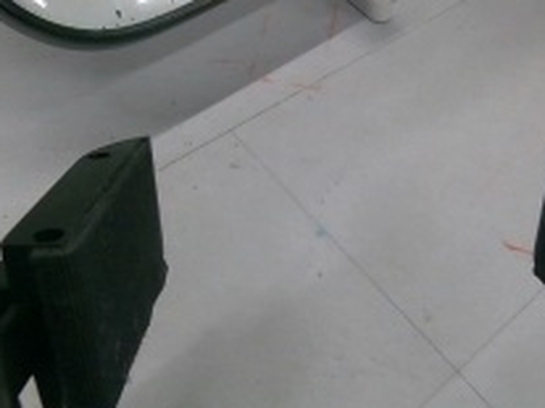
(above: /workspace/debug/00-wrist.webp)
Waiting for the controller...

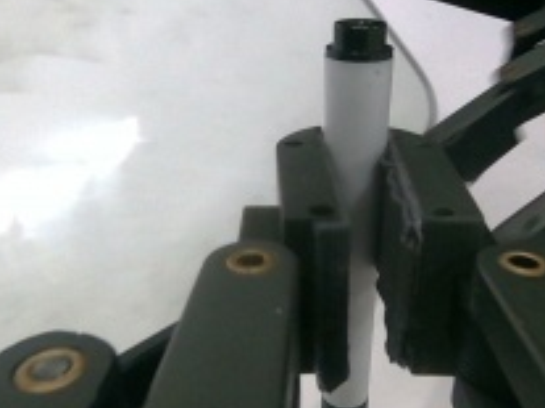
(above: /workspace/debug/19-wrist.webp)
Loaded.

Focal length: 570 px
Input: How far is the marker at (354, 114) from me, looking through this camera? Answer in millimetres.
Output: around 101 mm
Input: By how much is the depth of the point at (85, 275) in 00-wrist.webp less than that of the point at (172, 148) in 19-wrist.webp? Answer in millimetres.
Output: 151 mm
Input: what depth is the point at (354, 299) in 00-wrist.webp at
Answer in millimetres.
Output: around 144 mm
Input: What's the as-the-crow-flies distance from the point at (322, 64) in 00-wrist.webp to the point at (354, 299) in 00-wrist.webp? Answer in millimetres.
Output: around 83 mm
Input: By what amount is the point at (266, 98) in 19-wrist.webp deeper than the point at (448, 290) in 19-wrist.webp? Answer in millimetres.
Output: around 178 mm
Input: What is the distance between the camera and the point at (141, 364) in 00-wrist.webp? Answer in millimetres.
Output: around 133 mm
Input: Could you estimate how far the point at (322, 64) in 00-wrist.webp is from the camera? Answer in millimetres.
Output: around 189 mm
